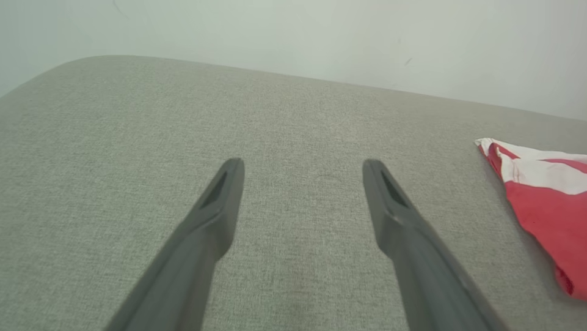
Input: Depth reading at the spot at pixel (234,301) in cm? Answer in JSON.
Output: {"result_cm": 17.4}
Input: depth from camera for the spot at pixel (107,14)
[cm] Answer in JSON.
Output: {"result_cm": 56.6}
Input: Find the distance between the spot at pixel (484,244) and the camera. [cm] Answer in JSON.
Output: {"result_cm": 22.3}
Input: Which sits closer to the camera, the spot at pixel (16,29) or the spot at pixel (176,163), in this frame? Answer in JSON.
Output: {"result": "spot at pixel (176,163)"}
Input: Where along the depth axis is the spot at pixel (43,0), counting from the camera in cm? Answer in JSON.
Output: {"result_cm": 54.8}
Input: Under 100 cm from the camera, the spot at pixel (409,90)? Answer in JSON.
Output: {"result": true}
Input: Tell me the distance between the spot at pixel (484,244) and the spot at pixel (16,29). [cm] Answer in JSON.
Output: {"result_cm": 87.7}
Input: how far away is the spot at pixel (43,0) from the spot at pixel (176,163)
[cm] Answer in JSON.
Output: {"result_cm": 59.2}
